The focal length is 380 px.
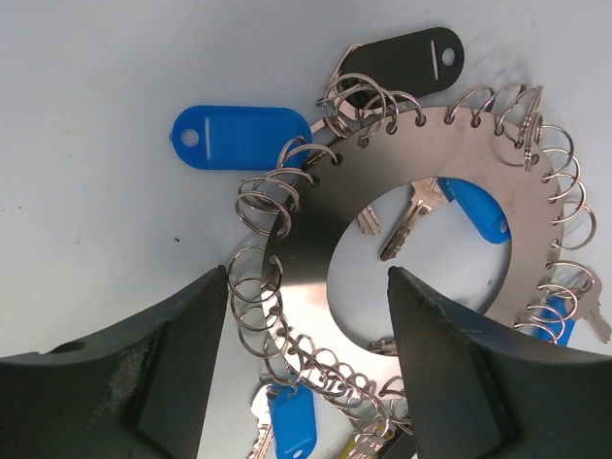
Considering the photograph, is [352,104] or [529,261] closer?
[352,104]

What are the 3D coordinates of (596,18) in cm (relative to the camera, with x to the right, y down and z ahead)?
(10.8, -7.8, 14.0)

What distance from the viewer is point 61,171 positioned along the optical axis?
4.90 inches

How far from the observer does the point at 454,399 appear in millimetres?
83

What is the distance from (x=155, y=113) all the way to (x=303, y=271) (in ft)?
0.259

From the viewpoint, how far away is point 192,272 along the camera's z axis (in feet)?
0.477

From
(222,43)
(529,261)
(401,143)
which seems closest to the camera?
(222,43)

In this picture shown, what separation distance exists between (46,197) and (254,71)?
3.20 inches

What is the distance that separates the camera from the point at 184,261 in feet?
0.469

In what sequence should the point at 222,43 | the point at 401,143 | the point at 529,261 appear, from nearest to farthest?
the point at 222,43 → the point at 401,143 → the point at 529,261

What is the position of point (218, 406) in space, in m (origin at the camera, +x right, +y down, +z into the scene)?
(-0.039, 0.079, 0.169)

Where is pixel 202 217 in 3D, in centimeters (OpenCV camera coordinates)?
(-3.8, -0.4, 13.9)

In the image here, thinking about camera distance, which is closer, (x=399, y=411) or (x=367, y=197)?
(x=367, y=197)

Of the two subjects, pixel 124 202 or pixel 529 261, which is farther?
pixel 529 261

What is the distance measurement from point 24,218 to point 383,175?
0.415ft

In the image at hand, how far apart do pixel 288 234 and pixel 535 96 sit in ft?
0.359

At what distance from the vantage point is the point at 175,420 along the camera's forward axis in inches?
3.68

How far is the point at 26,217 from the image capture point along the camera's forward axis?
0.127 meters

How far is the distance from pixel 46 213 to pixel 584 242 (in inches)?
8.79

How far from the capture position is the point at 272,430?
0.181m

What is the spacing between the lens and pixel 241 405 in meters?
0.171

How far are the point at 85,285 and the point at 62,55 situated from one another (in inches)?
3.05

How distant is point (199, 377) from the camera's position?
11.3 centimetres
